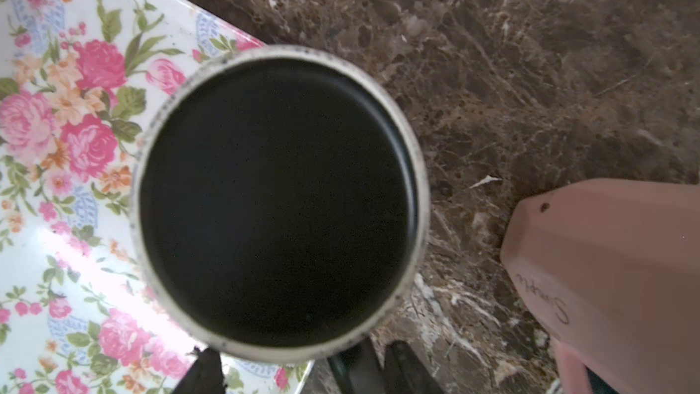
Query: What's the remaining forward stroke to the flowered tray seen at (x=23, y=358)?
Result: 0.061m
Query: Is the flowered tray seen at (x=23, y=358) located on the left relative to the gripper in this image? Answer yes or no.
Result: Yes
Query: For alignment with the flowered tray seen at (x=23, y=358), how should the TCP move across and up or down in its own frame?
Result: Left: 0.156m, down: 0.083m
